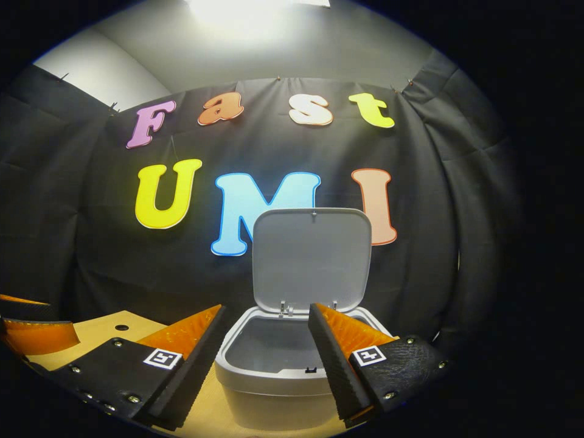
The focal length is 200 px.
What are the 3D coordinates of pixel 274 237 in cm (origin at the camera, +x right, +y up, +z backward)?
(-2.8, -3.3, -30.5)

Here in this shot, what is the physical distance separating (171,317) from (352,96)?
1.29 meters

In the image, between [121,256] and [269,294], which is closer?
[269,294]

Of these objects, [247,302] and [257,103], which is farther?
[257,103]

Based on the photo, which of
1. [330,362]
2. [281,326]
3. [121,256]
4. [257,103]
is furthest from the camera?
[257,103]

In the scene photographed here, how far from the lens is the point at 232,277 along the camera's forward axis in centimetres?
55.3

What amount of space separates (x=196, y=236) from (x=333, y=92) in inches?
35.31

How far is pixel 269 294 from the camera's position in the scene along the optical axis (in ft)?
1.00

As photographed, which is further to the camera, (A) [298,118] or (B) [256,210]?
(A) [298,118]

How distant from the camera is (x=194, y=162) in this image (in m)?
0.61

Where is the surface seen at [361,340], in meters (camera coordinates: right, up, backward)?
(0.043, -0.078, -0.086)

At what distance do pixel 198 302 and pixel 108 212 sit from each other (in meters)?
0.59

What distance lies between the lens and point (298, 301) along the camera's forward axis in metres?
0.30

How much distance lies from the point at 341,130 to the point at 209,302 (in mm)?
840

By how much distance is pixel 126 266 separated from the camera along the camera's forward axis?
1.722 feet

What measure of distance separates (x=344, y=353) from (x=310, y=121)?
777 mm

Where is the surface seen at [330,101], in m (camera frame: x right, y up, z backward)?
(0.181, 0.573, -0.687)

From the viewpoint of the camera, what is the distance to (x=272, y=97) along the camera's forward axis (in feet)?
2.26

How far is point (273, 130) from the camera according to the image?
0.65 metres

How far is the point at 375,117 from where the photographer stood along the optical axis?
676 mm

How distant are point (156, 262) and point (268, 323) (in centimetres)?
51.2

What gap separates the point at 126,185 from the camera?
574 millimetres

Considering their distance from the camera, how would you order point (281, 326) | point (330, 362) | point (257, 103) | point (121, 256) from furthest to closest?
point (257, 103) → point (121, 256) → point (281, 326) → point (330, 362)
